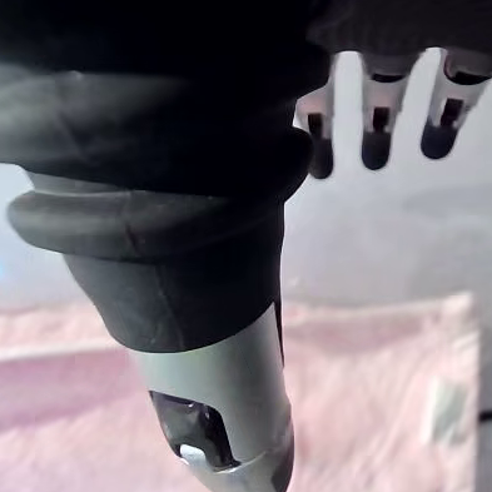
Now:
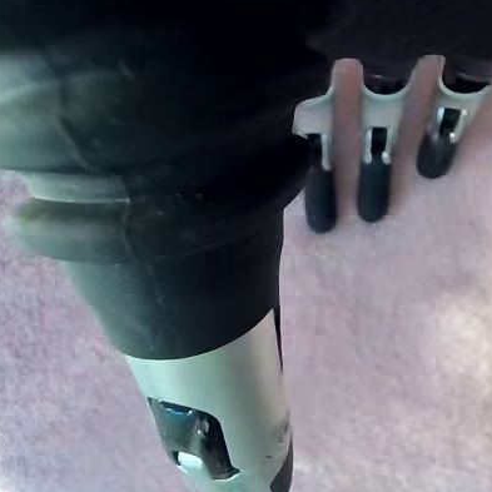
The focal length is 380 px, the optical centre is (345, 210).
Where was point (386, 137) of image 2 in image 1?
moved
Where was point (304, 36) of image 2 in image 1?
on the gripper
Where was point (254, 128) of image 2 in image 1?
on the gripper
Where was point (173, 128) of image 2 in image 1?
on the gripper
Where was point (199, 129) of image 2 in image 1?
on the gripper
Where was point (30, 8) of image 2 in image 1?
on the gripper
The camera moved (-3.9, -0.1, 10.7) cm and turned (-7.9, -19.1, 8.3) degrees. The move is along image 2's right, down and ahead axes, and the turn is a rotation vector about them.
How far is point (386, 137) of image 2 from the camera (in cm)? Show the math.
In image 1: it moved, so can't triangulate
Depth ≈ 18.3 cm
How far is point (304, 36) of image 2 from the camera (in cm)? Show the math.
In image 1: it moves with the camera, so can't triangulate
Depth ≈ 6.2 cm
